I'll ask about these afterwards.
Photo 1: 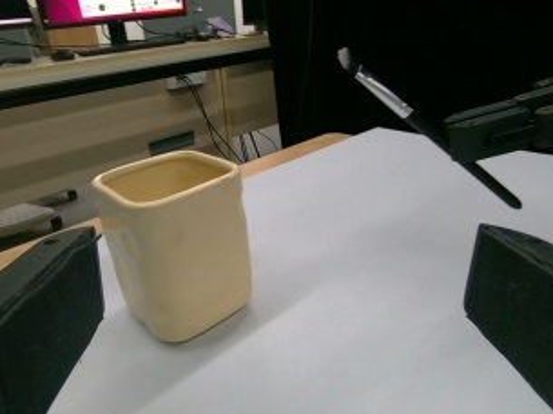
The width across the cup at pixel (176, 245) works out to 93 mm.
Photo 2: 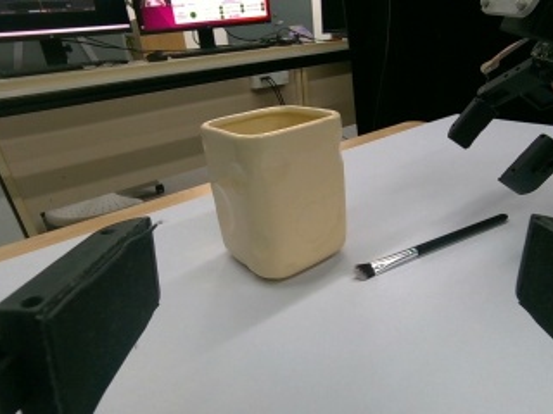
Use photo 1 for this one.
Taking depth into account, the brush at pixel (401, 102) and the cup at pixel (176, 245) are 155 mm apart.
